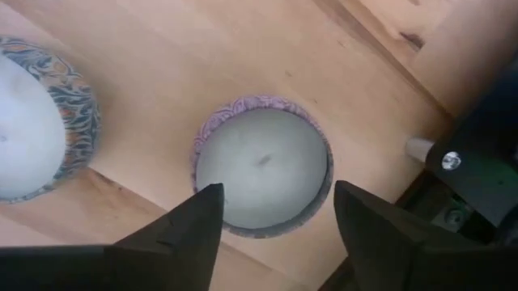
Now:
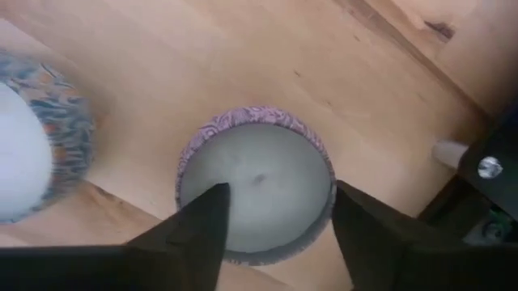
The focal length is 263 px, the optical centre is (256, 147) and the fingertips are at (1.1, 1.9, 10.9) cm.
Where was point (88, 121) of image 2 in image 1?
[96, 109]
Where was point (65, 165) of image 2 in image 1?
[76, 147]
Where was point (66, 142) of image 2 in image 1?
[78, 127]
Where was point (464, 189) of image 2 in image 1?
[432, 181]
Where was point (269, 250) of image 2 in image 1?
[270, 227]
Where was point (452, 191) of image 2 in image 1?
[422, 183]
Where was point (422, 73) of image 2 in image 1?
[397, 77]
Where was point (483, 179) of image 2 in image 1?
[446, 171]
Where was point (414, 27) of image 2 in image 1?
[391, 37]
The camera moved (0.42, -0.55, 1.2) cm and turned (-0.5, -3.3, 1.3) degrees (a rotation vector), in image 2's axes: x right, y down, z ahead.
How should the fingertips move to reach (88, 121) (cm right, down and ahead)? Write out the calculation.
Same point in image 1: (96, 109)
Lens distortion: small
With the camera's turn undone = (96, 109) rotated by (0.5, 3.3, -1.3) degrees = (115, 111)
Disparity in x = 115 - 88 = 27 px
Pixels from centre = 115 - 256 = -141 px
Depth = (focal length × move right - pixels from centre × move ahead) / disparity = (263 × 0.42 - (-141) × 1.2) / 27 = (110.46 - (-169.2)) / 27 = 279.66 / 27 = 10.4 cm
Right of the camera = (x - centre x) × depth / focal length = (88 - 256) × 10.4 / 263 = -6.6 cm
Down from the camera = (y - centre y) × depth / focal length = (121 - 147) × 10.4 / 263 = -1.0 cm
Offset = (right, down, depth) - fingertips = (-6.6, -1.0, 10.4) - (1.1, 1.9, 10.9) = (-7.7, -2.9, -0.5) cm
Between the fingers? no
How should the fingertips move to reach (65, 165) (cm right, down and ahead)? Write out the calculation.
Same point in image 1: (76, 147)
Lens distortion: small
With the camera's turn undone = (76, 147) rotated by (0.5, 3.3, -1.3) degrees = (97, 149)
Disparity in x = 97 - 65 = 32 px
Pixels from centre = 97 - 256 = -159 px
Depth = (focal length × move right - pixels from centre × move ahead) / disparity = (263 × 0.42 - (-159) × 1.2) / 32 = (110.46 - (-190.8)) / 32 = 301.26 / 32 = 9.4 cm
Right of the camera = (x - centre x) × depth / focal length = (65 - 256) × 9.4 / 263 = -6.8 cm
Down from the camera = (y - centre y) × depth / focal length = (165 - 147) × 9.4 / 263 = 0.6 cm
Offset = (right, down, depth) - fingertips = (-6.8, 0.6, 9.4) - (1.1, 1.9, 10.9) = (-7.9, -1.3, -1.5) cm
Between the fingers? no
